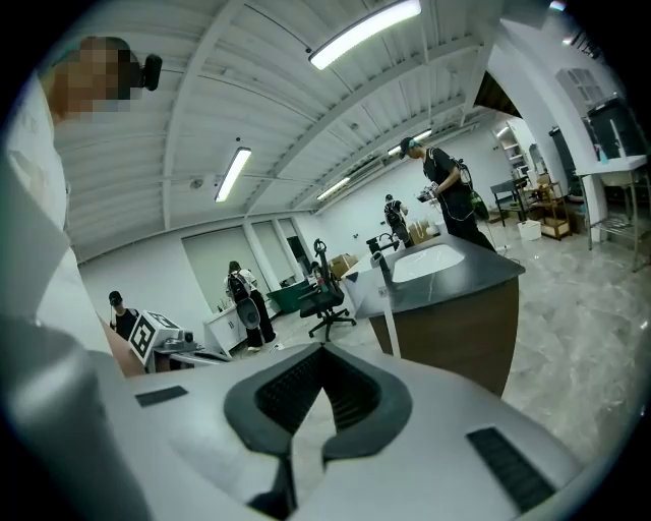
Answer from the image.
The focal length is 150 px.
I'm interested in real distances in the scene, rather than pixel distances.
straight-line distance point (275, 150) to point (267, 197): 146cm
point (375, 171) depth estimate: 403cm
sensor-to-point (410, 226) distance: 387cm
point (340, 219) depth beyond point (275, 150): 302cm
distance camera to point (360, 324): 174cm
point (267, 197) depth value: 345cm
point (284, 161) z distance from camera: 241cm
